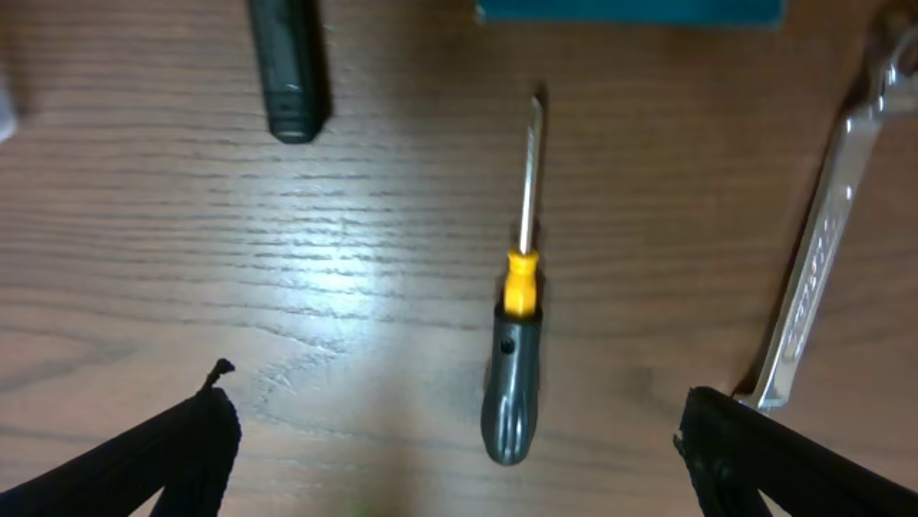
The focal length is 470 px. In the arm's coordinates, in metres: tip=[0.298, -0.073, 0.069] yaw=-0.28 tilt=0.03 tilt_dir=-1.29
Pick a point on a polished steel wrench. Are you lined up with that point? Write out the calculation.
Polished steel wrench: pixel (887, 84)
Going straight down, the gripper lands at: (451, 250)
Offset right in the image ≈ 0.122 m
Offset up in the image ≈ 0.060 m
Image right, in the arm's axes = (cos(yaw), sin(yaw)) = (cos(-0.28), sin(-0.28)) = (0.961, -0.276)
Image up, in the arm's axes = (-sin(yaw), cos(yaw)) = (0.276, 0.961)
Move = offset right · image right + offset up · image up = 0.122 · (0.961, -0.276) + 0.060 · (0.276, 0.961) = (0.134, 0.024) m
Target = tip + move = (0.298, -0.073) + (0.134, 0.024) = (0.432, -0.049) m
Length of the move = √(0.134² + 0.024²) = 0.136 m
Lined up (within 0.02 m)? 0.136 ≥ 0.02, so no
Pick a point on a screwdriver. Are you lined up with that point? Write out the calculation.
Screwdriver: pixel (511, 392)
Going straight down, the gripper lands at: (451, 250)
Offset right in the image ≈ 0.023 m
Offset up in the image ≈ -0.051 m
Image right, in the arm's axes = (cos(yaw), sin(yaw)) = (cos(-0.28), sin(-0.28)) = (0.961, -0.276)
Image up, in the arm's axes = (-sin(yaw), cos(yaw)) = (0.276, 0.961)
Move = offset right · image right + offset up · image up = 0.023 · (0.961, -0.276) + (-0.051) · (0.276, 0.961) = (0.008, -0.055) m
Target = tip + move = (0.298, -0.073) + (0.008, -0.055) = (0.306, -0.128) m
Length of the move = √(0.008² + (-0.055)²) = 0.056 m
Lined up (within 0.02 m)? 0.056 ≥ 0.02, so no
